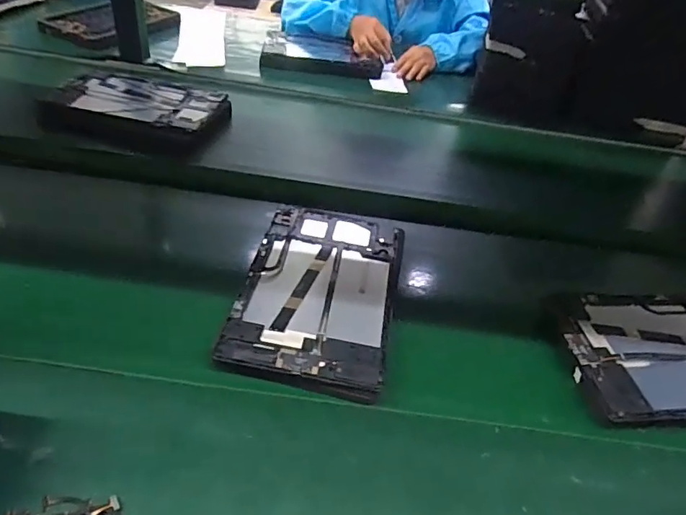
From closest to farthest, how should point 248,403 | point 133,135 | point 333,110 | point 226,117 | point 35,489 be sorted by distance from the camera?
1. point 35,489
2. point 248,403
3. point 133,135
4. point 226,117
5. point 333,110

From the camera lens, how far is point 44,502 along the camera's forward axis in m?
0.347

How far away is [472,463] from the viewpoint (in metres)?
0.409

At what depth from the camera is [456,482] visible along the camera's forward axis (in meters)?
0.392

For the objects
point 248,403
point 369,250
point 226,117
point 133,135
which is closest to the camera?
point 248,403

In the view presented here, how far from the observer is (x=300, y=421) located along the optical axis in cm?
41.3

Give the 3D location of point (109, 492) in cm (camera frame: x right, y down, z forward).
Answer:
(-17.0, 17.1, 36.0)

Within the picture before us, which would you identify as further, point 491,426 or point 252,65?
point 252,65

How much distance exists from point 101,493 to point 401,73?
91.0 cm

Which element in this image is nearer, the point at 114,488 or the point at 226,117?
the point at 114,488

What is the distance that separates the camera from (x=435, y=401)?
0.448 meters

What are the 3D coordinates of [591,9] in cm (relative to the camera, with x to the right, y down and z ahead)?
(45.5, -45.4, 90.5)

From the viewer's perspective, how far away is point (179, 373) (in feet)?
1.467

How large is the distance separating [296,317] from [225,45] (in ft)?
2.579

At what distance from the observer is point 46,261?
32.88 inches

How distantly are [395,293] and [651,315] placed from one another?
285 millimetres

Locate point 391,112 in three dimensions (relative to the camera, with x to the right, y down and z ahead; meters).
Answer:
(0.095, -0.285, 0.969)

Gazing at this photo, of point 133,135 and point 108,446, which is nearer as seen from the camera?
point 108,446

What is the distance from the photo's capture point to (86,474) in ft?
1.205

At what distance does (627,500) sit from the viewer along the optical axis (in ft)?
1.314

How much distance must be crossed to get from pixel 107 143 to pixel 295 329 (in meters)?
0.479

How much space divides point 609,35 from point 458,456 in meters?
0.838

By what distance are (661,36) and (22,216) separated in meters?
1.121
